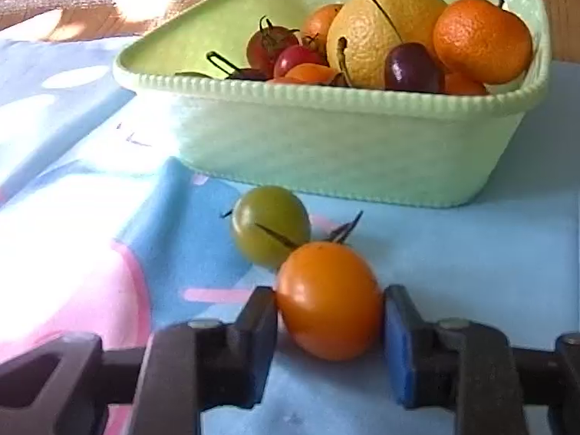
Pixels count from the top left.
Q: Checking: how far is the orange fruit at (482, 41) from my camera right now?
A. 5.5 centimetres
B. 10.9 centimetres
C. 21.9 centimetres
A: C
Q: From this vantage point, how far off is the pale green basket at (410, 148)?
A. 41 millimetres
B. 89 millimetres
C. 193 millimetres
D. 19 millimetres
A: C
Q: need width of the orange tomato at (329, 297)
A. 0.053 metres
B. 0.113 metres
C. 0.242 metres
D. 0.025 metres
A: D
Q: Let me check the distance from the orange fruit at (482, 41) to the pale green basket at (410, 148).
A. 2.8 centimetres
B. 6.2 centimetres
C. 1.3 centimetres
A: B
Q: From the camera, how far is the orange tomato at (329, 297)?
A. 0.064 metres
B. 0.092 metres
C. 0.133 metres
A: C
